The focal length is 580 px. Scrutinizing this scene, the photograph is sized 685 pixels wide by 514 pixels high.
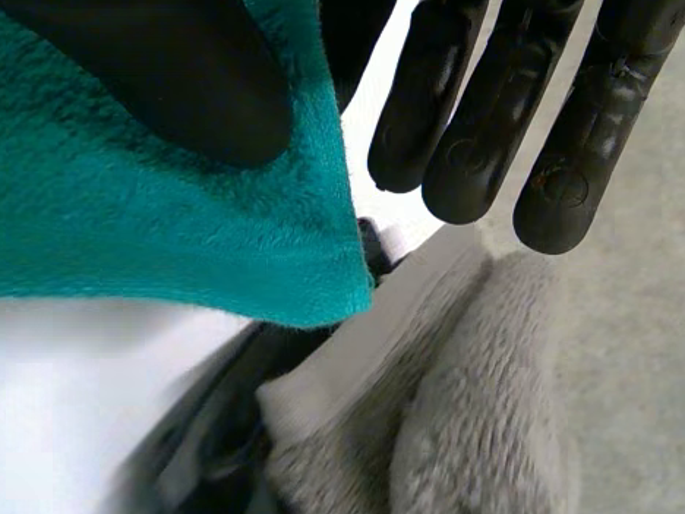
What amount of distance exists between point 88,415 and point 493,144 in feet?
0.477

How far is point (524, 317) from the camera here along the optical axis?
20.7cm

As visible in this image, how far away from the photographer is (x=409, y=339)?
0.208m

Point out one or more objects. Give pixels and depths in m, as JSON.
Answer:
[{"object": "grey fleece garment", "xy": [454, 447], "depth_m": 0.139}]

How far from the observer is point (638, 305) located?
1.837 ft

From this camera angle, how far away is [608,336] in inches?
22.96

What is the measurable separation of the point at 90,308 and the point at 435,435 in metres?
0.114

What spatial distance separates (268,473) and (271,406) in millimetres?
22

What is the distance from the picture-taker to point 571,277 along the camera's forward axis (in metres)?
0.581

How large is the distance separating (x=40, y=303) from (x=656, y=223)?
1.736 ft

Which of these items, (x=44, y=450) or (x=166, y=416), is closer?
(x=44, y=450)

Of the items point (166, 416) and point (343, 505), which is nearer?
point (343, 505)

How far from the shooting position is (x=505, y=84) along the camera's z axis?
118 millimetres

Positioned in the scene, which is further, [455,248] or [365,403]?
[455,248]

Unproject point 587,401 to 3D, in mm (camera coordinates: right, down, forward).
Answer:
(266, 157, 614)

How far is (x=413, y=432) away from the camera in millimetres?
152

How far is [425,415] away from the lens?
15.5 cm

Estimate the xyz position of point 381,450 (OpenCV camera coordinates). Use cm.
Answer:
(1.2, 5.8, 17.4)
